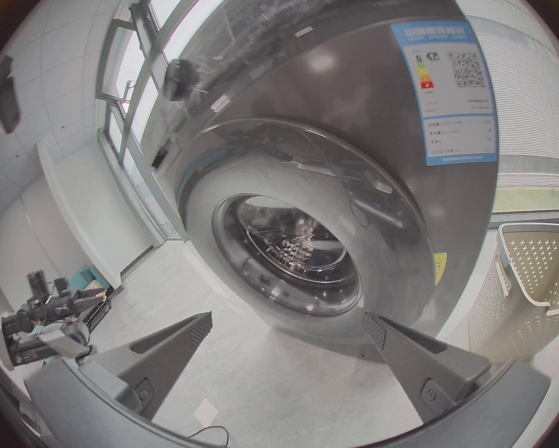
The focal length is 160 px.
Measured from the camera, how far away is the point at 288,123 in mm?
141

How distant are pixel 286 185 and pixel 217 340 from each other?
872mm

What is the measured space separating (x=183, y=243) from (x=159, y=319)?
1607 millimetres

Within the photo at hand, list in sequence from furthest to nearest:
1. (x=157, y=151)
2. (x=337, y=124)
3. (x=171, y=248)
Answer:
(x=171, y=248) → (x=157, y=151) → (x=337, y=124)

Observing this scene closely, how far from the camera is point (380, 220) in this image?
152 millimetres

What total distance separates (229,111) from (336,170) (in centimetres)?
13.2

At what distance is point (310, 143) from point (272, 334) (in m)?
0.749

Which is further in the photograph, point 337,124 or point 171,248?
point 171,248

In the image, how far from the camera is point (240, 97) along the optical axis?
0.464 ft

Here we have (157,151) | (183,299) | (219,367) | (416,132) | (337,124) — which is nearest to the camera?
(416,132)

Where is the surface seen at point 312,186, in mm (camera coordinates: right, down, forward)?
(35, -40, 174)

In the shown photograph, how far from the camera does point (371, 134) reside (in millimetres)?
111

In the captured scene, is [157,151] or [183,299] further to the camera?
[183,299]

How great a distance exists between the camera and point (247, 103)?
143mm

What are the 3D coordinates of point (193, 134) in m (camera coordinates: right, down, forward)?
(-0.124, -0.128, 0.205)

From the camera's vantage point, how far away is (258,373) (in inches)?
19.52

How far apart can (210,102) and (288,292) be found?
0.417 meters

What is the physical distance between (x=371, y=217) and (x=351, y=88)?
119 mm

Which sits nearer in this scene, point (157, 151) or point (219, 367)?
point (157, 151)

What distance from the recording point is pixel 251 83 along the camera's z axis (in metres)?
0.126

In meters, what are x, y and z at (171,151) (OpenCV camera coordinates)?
(-0.198, -0.134, 0.257)

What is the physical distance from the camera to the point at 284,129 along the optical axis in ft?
0.481

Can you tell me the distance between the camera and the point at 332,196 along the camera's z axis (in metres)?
0.168
